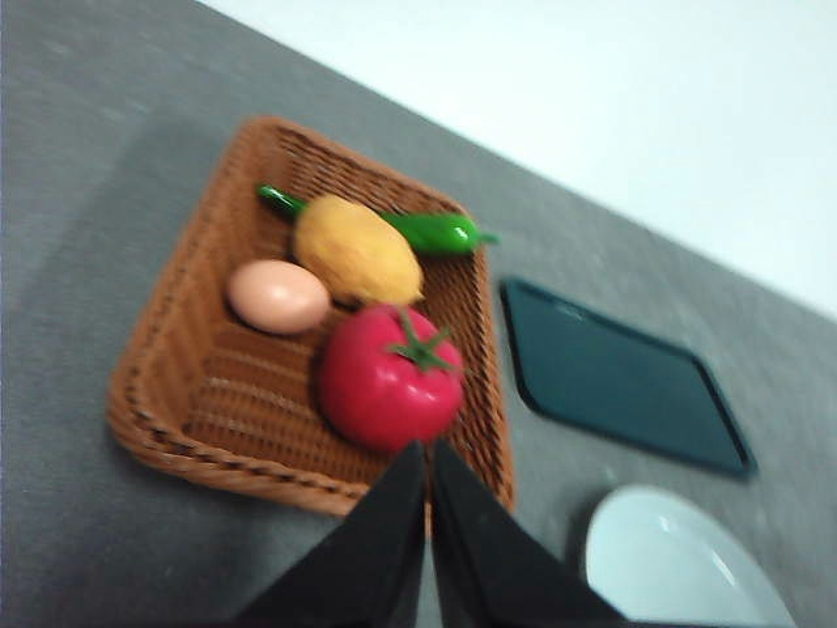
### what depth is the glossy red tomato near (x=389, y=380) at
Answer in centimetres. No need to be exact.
30 cm.

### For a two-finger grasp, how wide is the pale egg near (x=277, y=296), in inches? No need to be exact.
Maybe 2 in.

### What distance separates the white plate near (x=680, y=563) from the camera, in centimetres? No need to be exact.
It's about 42 cm away.

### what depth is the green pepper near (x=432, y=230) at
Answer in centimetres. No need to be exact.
Its depth is about 43 cm.

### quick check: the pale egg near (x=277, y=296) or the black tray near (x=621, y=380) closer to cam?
The pale egg is closer.

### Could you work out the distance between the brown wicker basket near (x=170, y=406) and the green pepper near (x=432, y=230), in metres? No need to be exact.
My estimate is 0.23 m.

